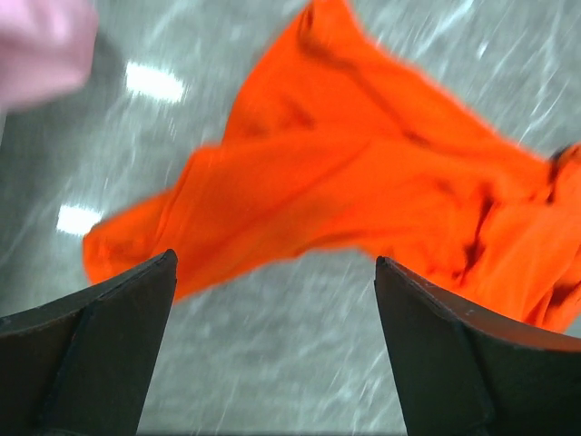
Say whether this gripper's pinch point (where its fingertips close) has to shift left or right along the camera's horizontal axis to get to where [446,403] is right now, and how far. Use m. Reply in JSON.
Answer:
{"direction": "right", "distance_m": 0.043}

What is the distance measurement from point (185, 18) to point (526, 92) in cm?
33.4

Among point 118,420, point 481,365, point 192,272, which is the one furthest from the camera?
point 192,272

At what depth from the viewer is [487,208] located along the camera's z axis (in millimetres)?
350

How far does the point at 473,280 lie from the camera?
34.9 centimetres

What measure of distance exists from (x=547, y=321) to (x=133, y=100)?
18.61 inches

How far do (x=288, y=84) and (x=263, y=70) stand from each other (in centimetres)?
2.1

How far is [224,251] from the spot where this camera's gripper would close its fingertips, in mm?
138

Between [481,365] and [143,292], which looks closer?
[481,365]

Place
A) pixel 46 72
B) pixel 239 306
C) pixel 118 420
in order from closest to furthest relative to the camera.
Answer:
pixel 118 420 → pixel 46 72 → pixel 239 306

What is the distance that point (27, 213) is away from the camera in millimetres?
239

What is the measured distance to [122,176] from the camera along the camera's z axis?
9.98 inches

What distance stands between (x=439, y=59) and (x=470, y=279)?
0.210 m

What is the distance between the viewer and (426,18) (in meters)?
0.304

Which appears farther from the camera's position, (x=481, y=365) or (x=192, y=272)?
(x=192, y=272)

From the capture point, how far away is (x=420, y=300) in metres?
0.098

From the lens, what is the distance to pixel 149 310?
0.397 feet

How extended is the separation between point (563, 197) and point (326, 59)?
0.309m

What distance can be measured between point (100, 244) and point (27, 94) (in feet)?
0.401

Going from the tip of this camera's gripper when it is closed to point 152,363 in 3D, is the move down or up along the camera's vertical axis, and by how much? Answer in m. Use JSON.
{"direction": "down", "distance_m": 0.034}

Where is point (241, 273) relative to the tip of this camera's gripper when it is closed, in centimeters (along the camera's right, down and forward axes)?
(-3.3, 2.7, 14.5)

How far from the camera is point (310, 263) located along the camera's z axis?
32.1cm

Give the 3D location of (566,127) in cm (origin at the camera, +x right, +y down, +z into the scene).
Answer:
(30.7, -10.3, 38.9)

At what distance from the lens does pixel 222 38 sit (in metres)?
0.255

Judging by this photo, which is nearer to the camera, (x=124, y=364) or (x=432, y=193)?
(x=124, y=364)

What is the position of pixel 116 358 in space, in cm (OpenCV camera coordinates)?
(-4.8, 3.9, 9.9)

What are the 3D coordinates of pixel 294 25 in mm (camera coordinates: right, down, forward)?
(4, -146, 266)
